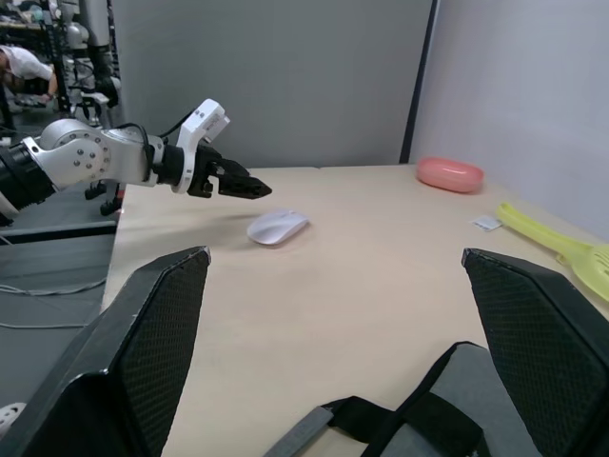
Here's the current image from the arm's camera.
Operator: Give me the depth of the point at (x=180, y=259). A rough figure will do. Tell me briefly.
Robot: Maybe 9 cm.
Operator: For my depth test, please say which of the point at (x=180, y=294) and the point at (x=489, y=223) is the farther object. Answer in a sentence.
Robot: The point at (x=489, y=223), it's more distant.
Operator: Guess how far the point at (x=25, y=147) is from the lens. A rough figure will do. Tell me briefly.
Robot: About 38 cm from the camera.
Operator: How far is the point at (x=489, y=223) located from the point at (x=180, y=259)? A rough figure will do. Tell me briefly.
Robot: approx 70 cm
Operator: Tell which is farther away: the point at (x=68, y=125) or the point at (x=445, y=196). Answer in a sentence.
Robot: The point at (x=445, y=196) lies farther out.
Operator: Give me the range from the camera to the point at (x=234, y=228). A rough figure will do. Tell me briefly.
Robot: Roughly 56 cm from the viewpoint.
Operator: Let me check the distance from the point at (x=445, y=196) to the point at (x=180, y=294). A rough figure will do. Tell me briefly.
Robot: Close to 78 cm.
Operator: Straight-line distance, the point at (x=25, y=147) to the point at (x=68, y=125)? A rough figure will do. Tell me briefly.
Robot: Straight line: 5 cm.
